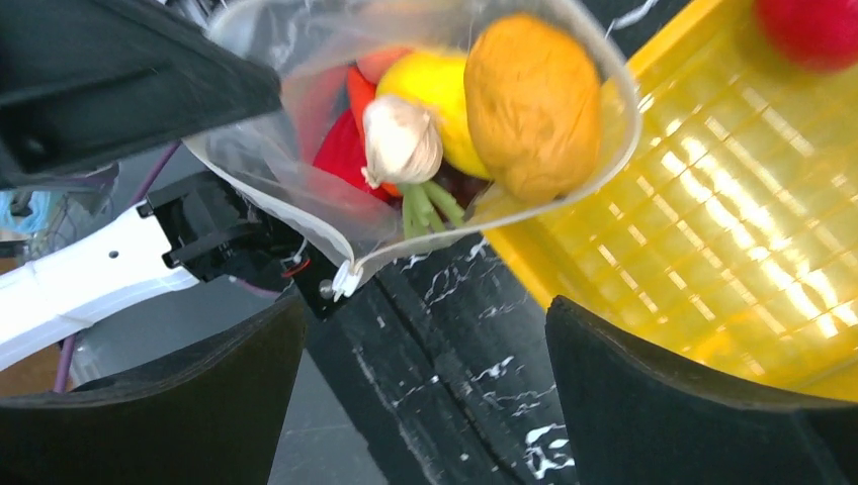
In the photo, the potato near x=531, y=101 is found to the right of the gripper.
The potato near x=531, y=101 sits 186 mm from the camera.
